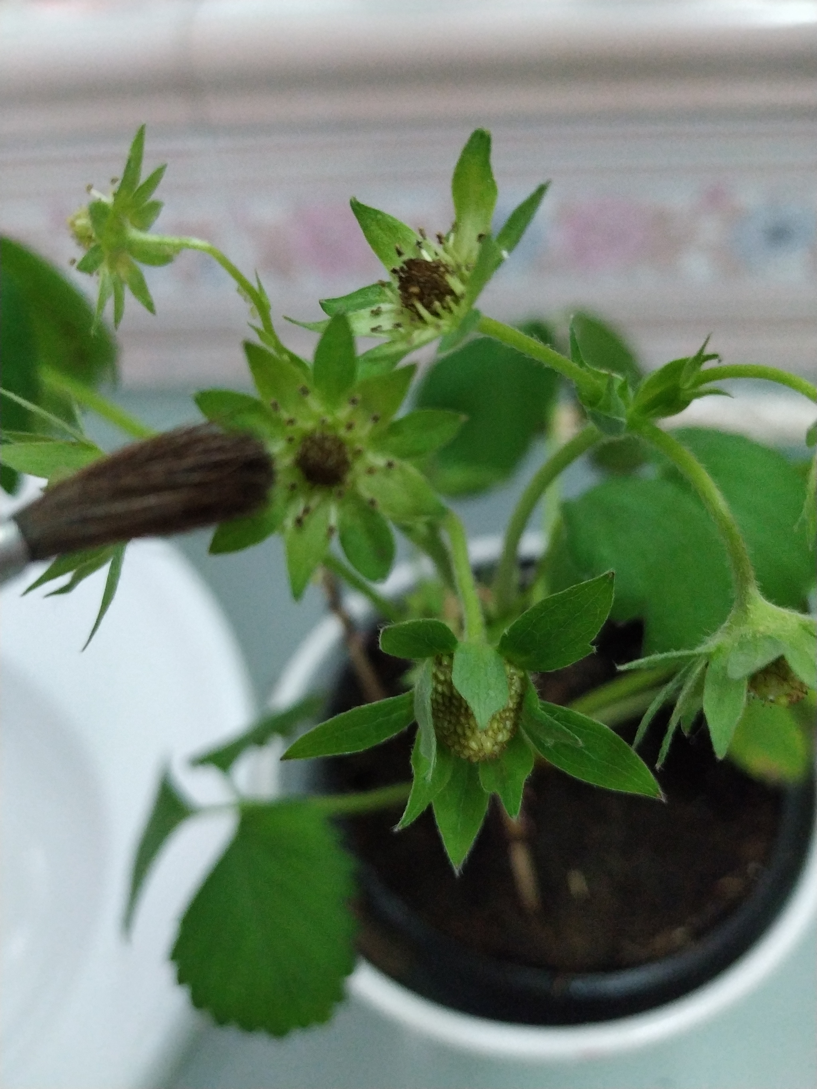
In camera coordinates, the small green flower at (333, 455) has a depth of 6.1 inches.
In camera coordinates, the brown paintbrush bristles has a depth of 5.5 inches.
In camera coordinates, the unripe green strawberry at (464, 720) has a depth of 5.6 inches.
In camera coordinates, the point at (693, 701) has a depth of 5.6 inches.
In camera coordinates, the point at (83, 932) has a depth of 9.0 inches.
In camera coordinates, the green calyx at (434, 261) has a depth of 6.0 inches.
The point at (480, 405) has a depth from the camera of 8.9 inches.
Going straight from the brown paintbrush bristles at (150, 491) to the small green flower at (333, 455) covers 0.9 inches.
